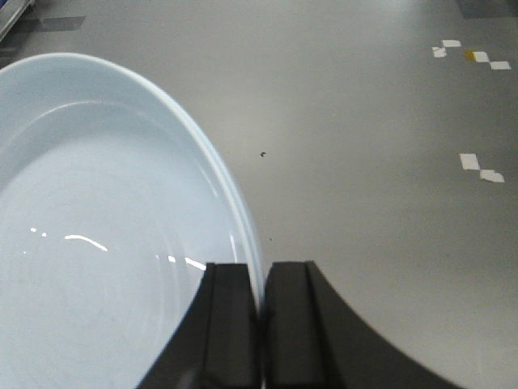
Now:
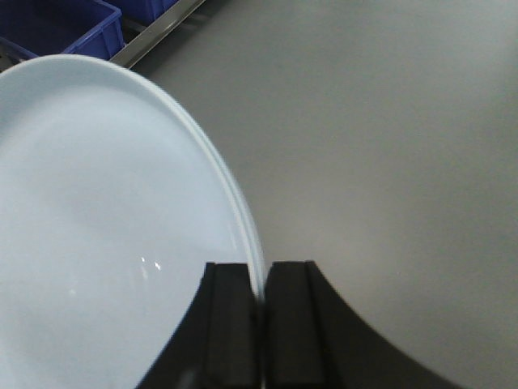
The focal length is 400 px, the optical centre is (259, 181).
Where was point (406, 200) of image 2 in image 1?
[367, 159]
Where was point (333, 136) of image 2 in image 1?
[298, 109]
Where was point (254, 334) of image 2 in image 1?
on the gripper
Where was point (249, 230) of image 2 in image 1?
moved
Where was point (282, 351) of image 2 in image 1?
on the gripper
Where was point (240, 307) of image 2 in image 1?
on the gripper
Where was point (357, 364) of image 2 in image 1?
on the gripper
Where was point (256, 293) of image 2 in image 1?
on the gripper
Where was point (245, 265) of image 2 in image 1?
on the gripper
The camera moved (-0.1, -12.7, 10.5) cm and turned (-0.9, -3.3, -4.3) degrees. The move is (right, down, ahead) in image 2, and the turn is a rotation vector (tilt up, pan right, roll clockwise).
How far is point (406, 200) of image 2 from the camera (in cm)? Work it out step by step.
In image 1: (367, 159)
Lens distortion: small
Corrected for the turn = (367, 159) rotated by (0.9, 3.3, 4.3) degrees = (394, 161)
Parallax in y = 161 - 200 = -39 px
Pixels from centre = 161 - 181 = -20 px
Depth = (focal length * move down - pixels from centre * move ahead) / parallax = (400 * (-12.7) - (-20) * 10.5) / (-39) = (-5080 - (-210)) / (-39) = -4870 / (-39) = 124.9 cm
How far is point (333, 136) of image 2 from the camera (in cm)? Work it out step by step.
In image 1: (298, 109)
Lens distortion: small
Corrected for the turn = (298, 109) rotated by (0.9, 3.3, 4.3) degrees = (327, 106)
Parallax in y = 106 - 136 = -30 px
Pixels from centre = 106 - 181 = -75 px
Depth = (focal length * move down - pixels from centre * move ahead) / parallax = (400 * (-12.7) - (-75) * 10.5) / (-30) = (-5080 - (-787.5)) / (-30) = -4292.5 / (-30) = 143.1 cm
